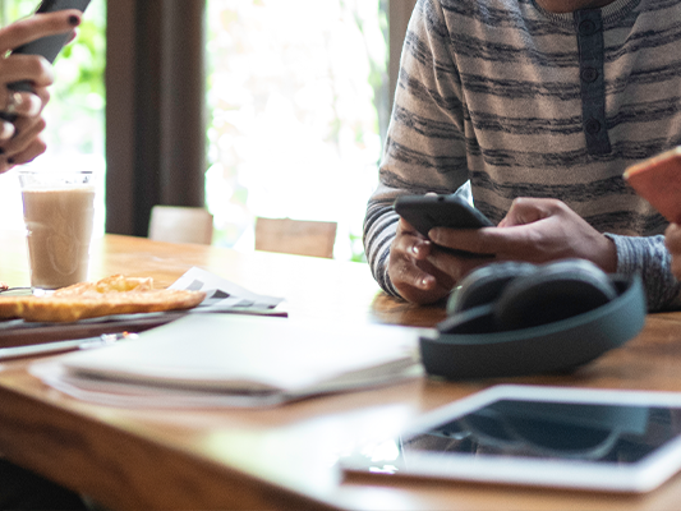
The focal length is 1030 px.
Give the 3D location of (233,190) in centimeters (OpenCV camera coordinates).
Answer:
(-43, -26, 421)

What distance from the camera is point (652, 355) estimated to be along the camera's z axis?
807 mm

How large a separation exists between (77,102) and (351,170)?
1.67 meters

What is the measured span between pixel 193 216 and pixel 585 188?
1.63 meters

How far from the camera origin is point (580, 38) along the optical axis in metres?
1.51

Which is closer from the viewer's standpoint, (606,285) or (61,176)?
(606,285)

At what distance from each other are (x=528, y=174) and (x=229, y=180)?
2.75 metres

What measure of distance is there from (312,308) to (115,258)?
0.79m

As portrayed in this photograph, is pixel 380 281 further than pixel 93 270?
No

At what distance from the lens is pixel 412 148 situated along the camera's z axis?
5.36 feet

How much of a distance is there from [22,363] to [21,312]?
11cm

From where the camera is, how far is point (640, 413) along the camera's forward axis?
0.57 meters

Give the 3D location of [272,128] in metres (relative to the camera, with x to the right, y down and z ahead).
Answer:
(-0.26, -0.49, 4.00)

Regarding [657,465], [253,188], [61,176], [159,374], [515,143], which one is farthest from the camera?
[253,188]

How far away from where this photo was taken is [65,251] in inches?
48.0

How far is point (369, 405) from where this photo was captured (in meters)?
0.65

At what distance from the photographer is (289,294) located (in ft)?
4.30

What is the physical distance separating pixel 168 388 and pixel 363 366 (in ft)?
0.42

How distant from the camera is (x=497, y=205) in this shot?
162cm

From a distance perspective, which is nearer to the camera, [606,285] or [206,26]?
[606,285]

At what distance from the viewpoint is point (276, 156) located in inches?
157

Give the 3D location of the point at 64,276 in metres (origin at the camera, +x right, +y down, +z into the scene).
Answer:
(-0.32, 0.02, 1.23)

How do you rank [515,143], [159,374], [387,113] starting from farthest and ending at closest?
[387,113] > [515,143] > [159,374]
